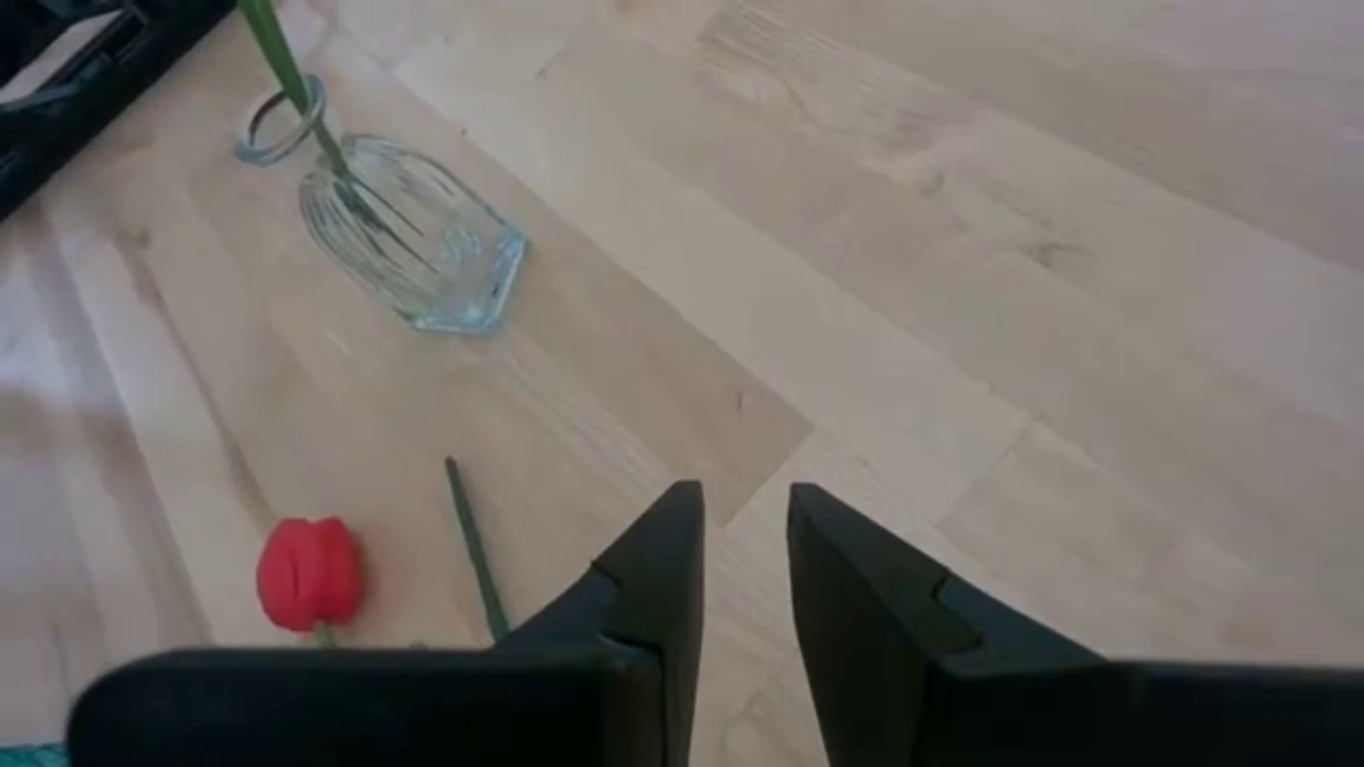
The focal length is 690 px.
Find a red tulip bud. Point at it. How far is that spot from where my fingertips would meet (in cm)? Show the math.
Where the fingertips would meet: pixel (751, 504), depth ≈ 10.9 cm
Red tulip bud: pixel (310, 563), depth ≈ 25.7 cm
Forward = object depth - fingertip depth = 25.7 - 10.9 = 14.8 cm
Right of the fingertips ≈ -15.2 cm
Down from the fingertips ≈ 4.8 cm
Total distance = √(forward² + right² + down²) = √(14.8² + (-15.2)² + 4.8²) = 21.8 cm
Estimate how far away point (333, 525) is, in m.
0.274
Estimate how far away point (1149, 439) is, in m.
0.204
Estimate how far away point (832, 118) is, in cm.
29.0
